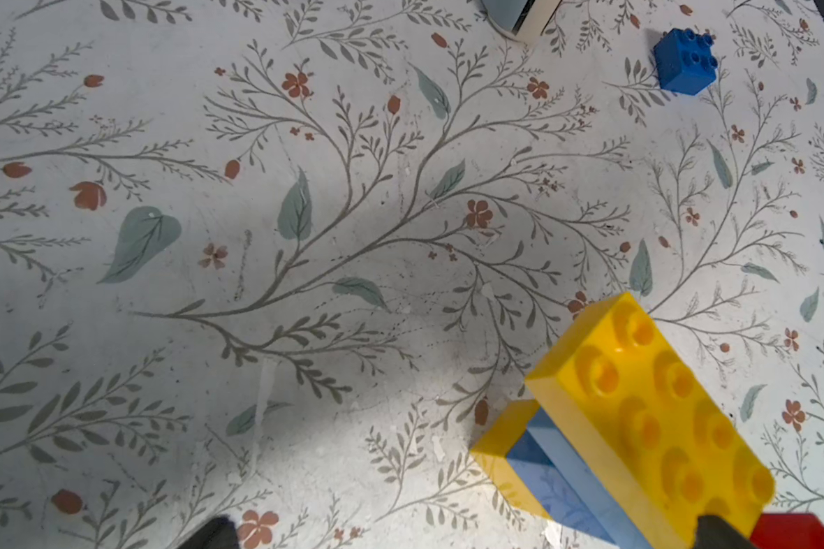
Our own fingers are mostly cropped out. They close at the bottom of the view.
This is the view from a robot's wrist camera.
From the end effector fingertips to the loose blue brick it is 318mm.
